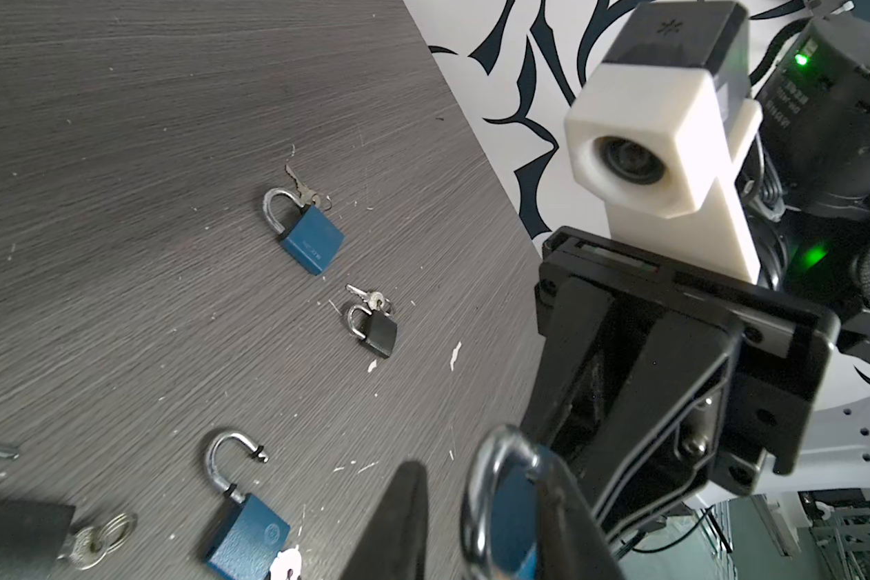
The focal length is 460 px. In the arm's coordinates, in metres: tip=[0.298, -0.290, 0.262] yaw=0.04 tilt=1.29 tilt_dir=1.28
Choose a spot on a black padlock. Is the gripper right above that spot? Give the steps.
Black padlock: pixel (30, 539)
Spot straight below the gripper: (83, 572)
Offset right in the image ≈ -0.026 m
Offset up in the image ≈ 0.009 m
Image right, in the arm's axes = (cos(yaw), sin(yaw)) = (cos(0.04), sin(0.04)) = (0.999, 0.040)
Image up, in the arm's axes = (-sin(yaw), cos(yaw)) = (-0.040, 0.999)
Move = offset right * image right + offset up * image up = -0.026 * (0.999, 0.040) + 0.009 * (-0.040, 0.999) = (-0.026, 0.008) m
New position = tip + move = (0.298, -0.290) + (-0.026, 0.008) = (0.272, -0.282) m
Distance to move = sqrt((-0.026)^2 + 0.008^2) = 0.027 m
Lined up (within 0.02 m)? 0.027 >= 0.02, so no
